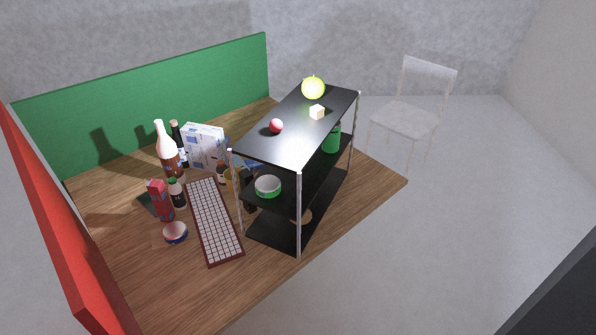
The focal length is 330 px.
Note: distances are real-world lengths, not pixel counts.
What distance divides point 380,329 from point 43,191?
1683mm

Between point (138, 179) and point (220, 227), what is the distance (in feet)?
1.590

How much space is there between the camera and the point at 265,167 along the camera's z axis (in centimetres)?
117.0

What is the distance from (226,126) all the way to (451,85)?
5.560 feet

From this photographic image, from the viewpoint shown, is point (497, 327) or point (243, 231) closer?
point (243, 231)

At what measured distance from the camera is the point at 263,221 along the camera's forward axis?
1232 millimetres

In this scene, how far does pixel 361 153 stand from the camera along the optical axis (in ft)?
5.112

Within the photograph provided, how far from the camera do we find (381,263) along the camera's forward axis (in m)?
2.125

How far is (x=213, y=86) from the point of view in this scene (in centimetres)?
168.9

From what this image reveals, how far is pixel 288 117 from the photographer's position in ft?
3.480

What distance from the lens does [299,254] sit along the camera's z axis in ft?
3.580

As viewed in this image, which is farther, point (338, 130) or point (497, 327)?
point (497, 327)

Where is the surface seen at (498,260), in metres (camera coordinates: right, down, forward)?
(1.305, 0.607, 2.145)

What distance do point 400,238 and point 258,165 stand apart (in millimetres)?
1310

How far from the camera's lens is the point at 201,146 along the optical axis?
136.5 centimetres

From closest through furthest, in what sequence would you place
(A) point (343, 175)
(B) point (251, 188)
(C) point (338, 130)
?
(B) point (251, 188)
(C) point (338, 130)
(A) point (343, 175)

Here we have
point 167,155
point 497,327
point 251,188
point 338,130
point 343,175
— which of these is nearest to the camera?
point 251,188

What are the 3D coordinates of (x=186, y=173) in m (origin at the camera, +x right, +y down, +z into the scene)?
(-0.491, 0.025, 1.445)

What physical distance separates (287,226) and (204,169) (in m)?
0.492

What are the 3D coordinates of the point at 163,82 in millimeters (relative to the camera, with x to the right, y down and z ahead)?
(-618, -387, 1499)

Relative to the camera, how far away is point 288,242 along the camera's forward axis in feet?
3.809

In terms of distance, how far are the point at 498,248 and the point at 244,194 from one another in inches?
77.27
